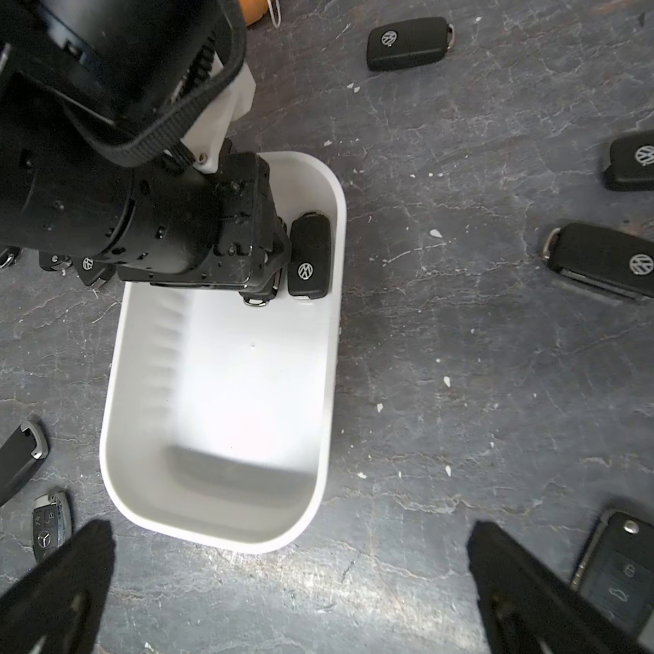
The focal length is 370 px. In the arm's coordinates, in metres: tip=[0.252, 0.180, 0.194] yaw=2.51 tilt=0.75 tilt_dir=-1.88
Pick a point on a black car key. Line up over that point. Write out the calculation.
Black car key: at (622, 570)
Spot straight below the gripper: (370, 462)
Error right in the image ≈ 0.139 m
Error up in the image ≈ -0.048 m
Image right, in the arm's axes = (cos(yaw), sin(yaw)) = (cos(2.51), sin(2.51)) = (-0.807, 0.590)
Image up, in the arm's axes = (-sin(yaw), cos(yaw)) = (-0.590, -0.807)
Move = error right × image right + error up × image up = 0.139 × (-0.807, 0.590) + (-0.048) × (-0.590, -0.807) = (-0.084, 0.121) m
New position = tip + move = (0.252, 0.180) + (-0.084, 0.121) = (0.168, 0.301) m
Length of the move = √((-0.084)² + 0.121²) = 0.147 m
Lined up before moving (within 0.02 m)? 0.147 ≥ 0.02, so no
